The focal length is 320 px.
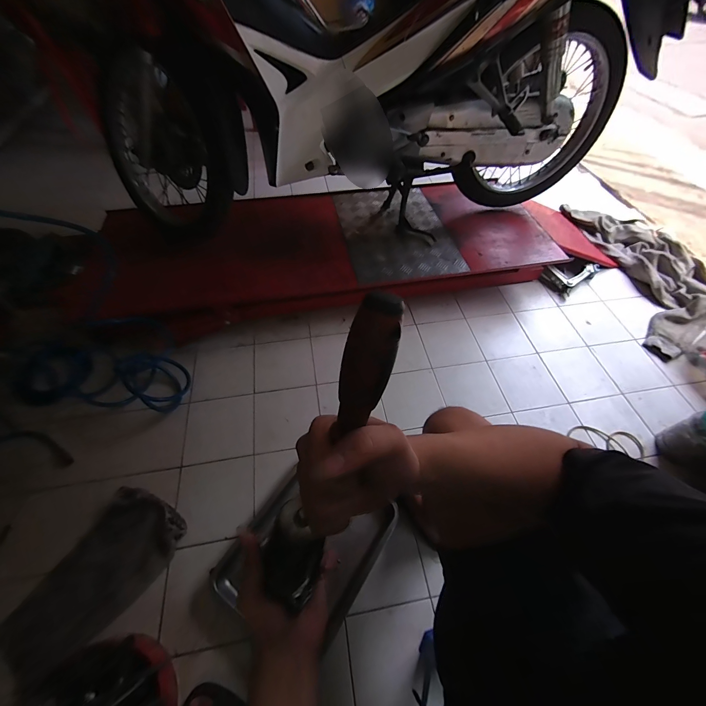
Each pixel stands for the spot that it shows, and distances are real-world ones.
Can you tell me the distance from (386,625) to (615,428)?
2.808 ft

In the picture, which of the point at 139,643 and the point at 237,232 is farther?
the point at 237,232

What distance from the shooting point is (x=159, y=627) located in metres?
0.67

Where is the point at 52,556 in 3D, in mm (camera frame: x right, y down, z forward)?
(-701, 475, 736)

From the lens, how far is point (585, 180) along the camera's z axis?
1.86 m

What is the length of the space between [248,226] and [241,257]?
11.6cm

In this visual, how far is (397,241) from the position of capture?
1164 millimetres

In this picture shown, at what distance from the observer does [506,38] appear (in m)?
0.82

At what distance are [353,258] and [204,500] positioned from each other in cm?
85.7

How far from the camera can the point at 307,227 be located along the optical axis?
121.4cm

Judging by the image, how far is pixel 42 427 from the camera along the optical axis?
914 mm

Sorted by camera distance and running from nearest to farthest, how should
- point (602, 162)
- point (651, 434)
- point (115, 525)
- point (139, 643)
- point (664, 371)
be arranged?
1. point (139, 643)
2. point (115, 525)
3. point (651, 434)
4. point (664, 371)
5. point (602, 162)

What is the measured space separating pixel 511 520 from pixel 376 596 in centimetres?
51.1

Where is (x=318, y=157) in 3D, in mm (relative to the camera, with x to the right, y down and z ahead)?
(-104, -588, 950)

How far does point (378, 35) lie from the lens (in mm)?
785

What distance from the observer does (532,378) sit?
3.454 ft

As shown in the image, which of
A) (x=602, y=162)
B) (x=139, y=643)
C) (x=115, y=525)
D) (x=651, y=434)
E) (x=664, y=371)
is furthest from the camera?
(x=602, y=162)

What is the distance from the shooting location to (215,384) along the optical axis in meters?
1.01

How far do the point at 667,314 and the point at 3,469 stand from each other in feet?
7.16

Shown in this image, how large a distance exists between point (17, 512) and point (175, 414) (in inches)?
15.27

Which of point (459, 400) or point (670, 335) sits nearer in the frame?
point (459, 400)

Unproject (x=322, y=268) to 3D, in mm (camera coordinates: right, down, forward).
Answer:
(-115, -325, 1214)

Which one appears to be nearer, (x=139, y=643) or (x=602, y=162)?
(x=139, y=643)
